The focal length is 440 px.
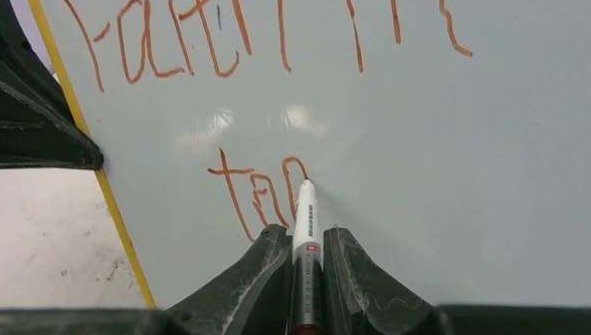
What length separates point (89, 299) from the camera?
1.350 ft

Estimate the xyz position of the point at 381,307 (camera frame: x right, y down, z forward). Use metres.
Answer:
(0.015, 0.025, 0.076)

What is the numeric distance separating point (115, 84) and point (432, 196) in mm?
180

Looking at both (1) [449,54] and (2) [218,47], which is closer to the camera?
(1) [449,54]

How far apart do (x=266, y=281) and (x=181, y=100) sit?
0.548 ft

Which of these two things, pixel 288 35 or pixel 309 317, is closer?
pixel 309 317

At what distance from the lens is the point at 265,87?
22.2 centimetres

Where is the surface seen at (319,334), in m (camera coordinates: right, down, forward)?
(0.005, 0.038, 0.098)

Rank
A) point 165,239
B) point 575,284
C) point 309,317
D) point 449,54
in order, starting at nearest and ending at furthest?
1. point 309,317
2. point 449,54
3. point 575,284
4. point 165,239

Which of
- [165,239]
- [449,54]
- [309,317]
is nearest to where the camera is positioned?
[309,317]

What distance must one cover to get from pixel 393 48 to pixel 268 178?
9.4cm

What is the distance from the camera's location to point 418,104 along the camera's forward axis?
206 mm

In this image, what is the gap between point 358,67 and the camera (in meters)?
0.207

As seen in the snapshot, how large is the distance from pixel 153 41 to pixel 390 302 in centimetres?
19.6

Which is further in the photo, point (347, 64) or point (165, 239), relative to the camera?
point (165, 239)

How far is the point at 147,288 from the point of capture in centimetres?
29.2

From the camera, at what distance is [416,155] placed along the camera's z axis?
21.4 centimetres

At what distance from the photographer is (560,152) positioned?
0.196m

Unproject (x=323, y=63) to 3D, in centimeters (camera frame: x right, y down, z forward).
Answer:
(1.4, -4.9, 21.0)

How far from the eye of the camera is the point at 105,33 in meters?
0.235

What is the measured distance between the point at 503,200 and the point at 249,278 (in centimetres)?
16.3

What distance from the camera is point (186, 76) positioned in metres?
0.231

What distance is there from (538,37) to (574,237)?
0.330 ft
